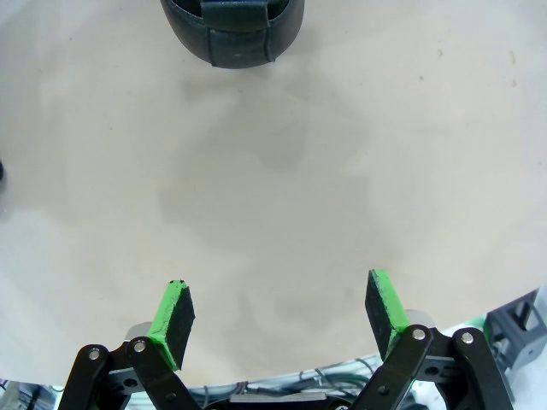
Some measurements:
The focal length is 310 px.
hey which is further back, pixel (128, 277) or pixel (386, 61)
Return JSON.
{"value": "pixel (128, 277)"}
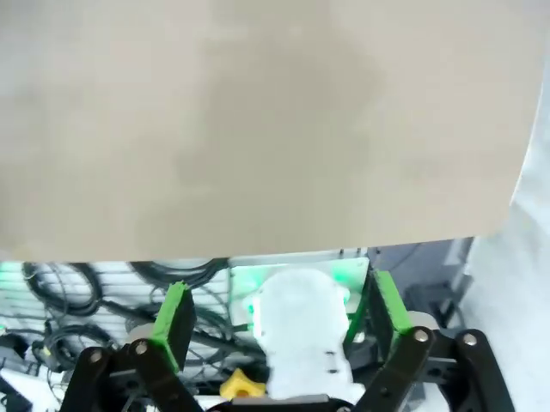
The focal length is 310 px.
hey which is further back, pixel (441, 110) or pixel (469, 275)
Return JSON.
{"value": "pixel (469, 275)"}
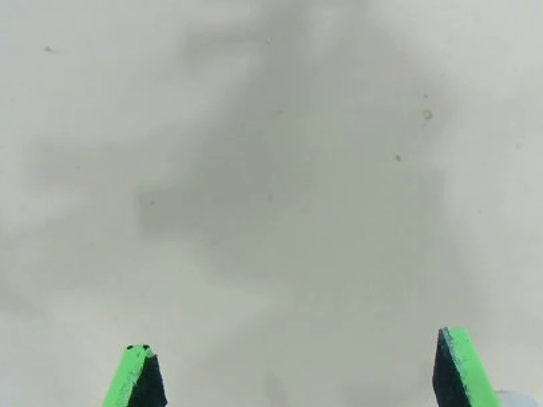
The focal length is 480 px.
hey which is further back, pixel (306, 130) or pixel (40, 319)
Return JSON.
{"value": "pixel (40, 319)"}
